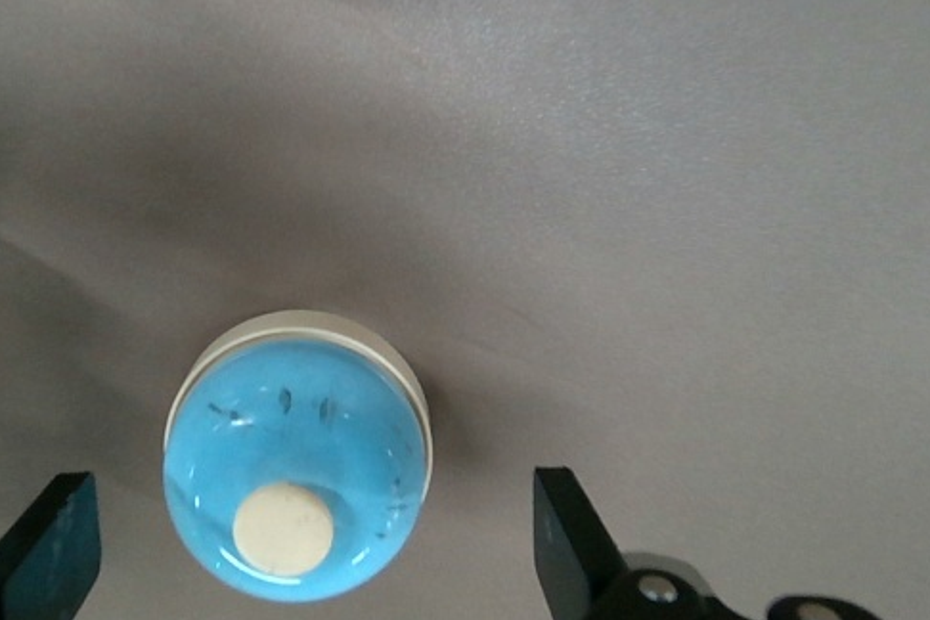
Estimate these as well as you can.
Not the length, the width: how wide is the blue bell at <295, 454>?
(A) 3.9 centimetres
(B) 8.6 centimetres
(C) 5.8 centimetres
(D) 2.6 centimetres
C
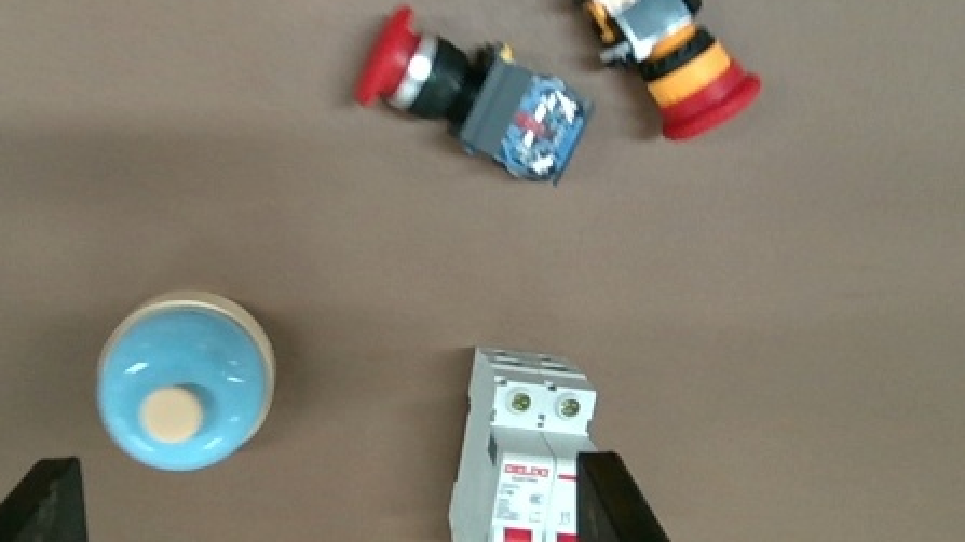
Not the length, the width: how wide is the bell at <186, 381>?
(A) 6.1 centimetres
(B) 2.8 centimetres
A
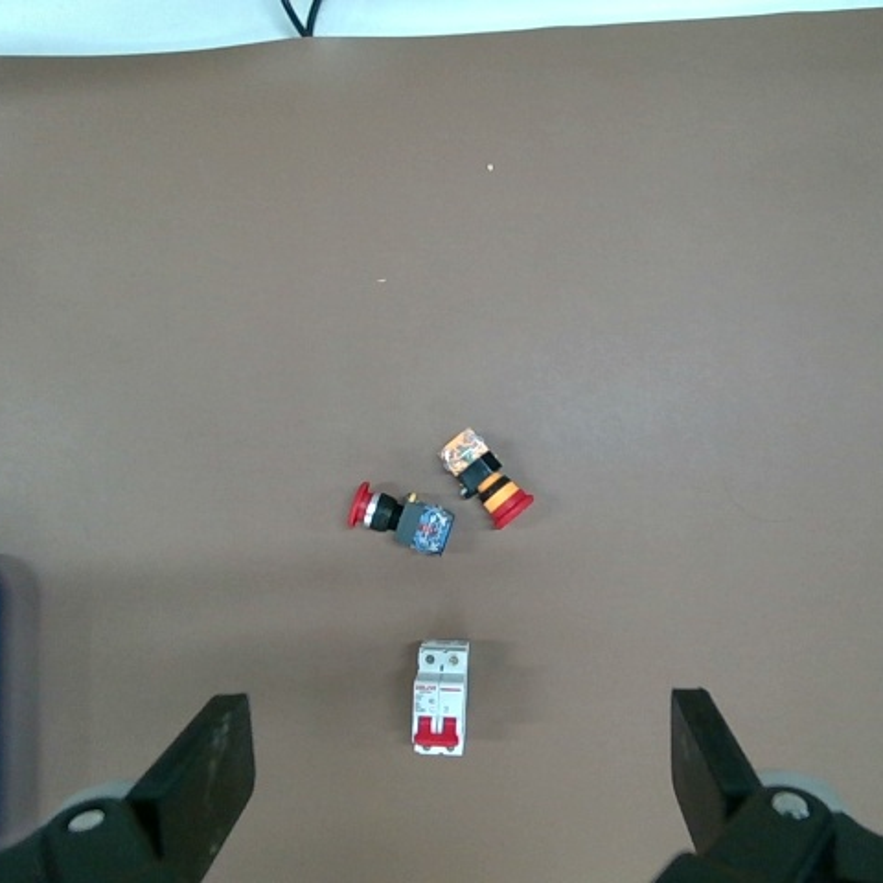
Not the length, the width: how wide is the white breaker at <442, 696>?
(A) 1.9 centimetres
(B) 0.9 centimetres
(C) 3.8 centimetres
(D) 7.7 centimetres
C
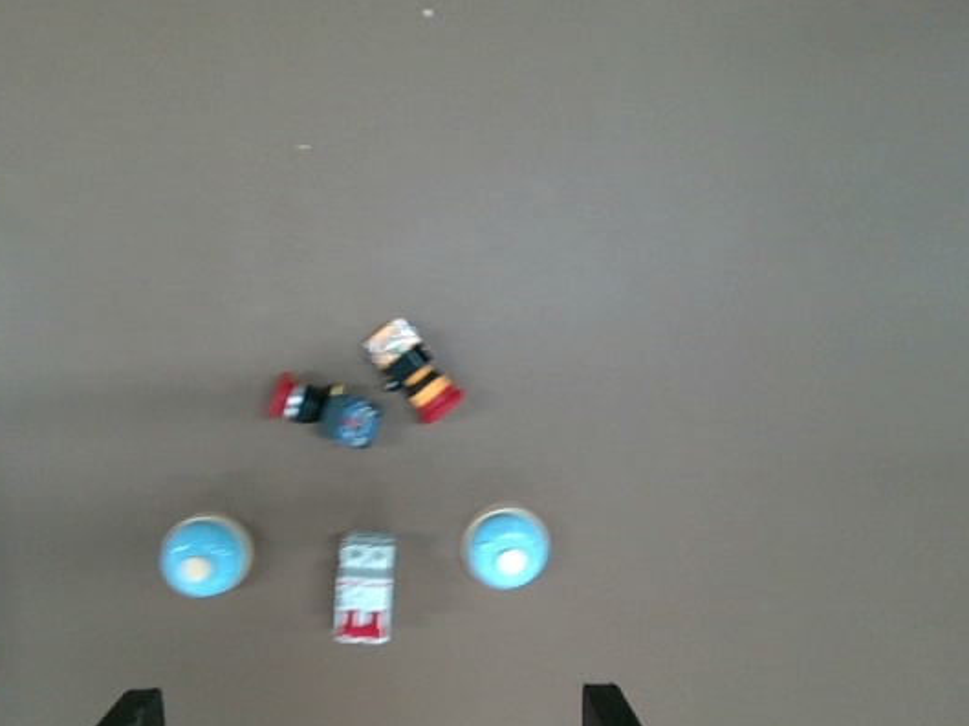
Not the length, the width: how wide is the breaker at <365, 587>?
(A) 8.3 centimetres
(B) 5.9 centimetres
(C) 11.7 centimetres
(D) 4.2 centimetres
D
